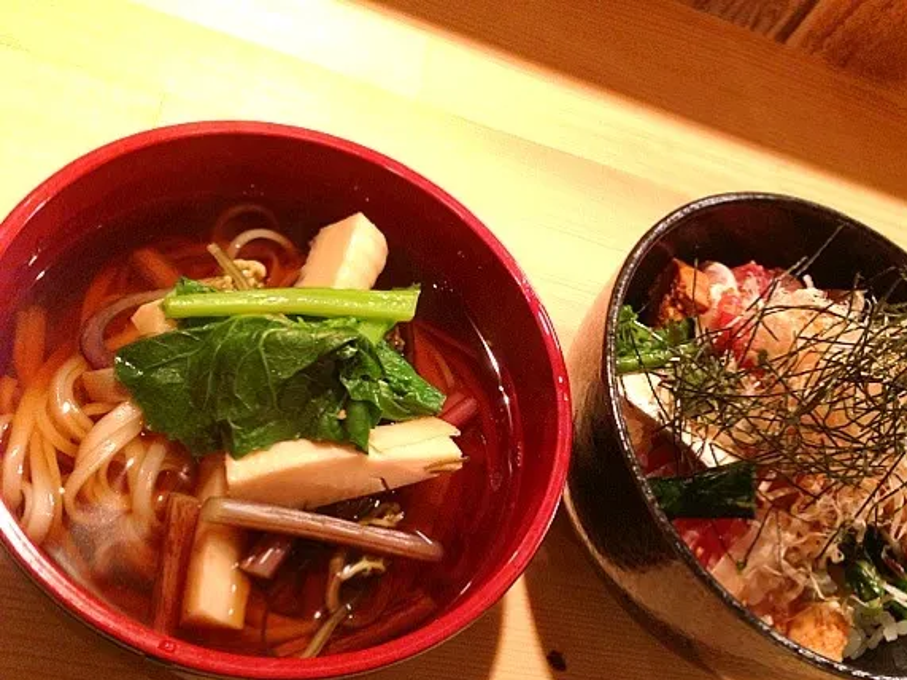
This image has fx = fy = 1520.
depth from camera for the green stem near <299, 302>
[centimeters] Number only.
34.2
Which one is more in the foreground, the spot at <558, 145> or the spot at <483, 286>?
spot at <483, 286>
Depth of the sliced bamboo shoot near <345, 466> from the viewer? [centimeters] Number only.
33.5
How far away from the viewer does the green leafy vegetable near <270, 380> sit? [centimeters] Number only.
32.9
